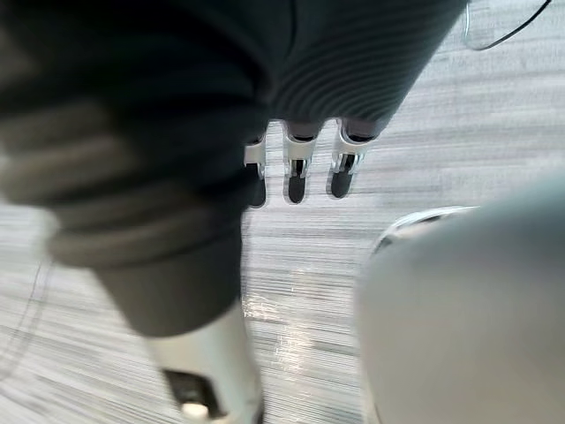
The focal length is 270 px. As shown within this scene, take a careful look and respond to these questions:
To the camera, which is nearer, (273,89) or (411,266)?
(273,89)

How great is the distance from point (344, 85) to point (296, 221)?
1.918 feet

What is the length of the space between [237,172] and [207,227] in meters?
0.013

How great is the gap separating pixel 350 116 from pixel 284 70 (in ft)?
0.130

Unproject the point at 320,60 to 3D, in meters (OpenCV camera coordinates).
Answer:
(0.011, -0.039, 0.064)

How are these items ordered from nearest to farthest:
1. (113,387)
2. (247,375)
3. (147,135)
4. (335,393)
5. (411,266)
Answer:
(147,135)
(247,375)
(411,266)
(335,393)
(113,387)

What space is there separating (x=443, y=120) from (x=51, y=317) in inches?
49.33

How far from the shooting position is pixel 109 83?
0.125 ft

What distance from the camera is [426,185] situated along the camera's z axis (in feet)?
1.853

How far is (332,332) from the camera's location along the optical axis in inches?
22.34

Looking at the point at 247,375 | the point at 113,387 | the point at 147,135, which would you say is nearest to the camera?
the point at 147,135

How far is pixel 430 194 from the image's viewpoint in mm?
558

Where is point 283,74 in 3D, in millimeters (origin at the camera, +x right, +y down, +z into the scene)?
(2, -36, 64)

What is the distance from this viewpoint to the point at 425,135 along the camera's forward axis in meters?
0.591

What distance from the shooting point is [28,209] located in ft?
3.422

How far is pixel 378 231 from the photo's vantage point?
0.580m

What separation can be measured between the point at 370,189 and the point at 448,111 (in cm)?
23.8

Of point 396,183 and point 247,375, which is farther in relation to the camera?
point 396,183

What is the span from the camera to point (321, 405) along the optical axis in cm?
54.1

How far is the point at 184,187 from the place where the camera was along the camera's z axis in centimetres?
4.7

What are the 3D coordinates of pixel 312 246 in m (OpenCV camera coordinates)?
(0.087, 0.053, 0.627)

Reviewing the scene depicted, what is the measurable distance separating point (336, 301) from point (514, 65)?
25.15 inches
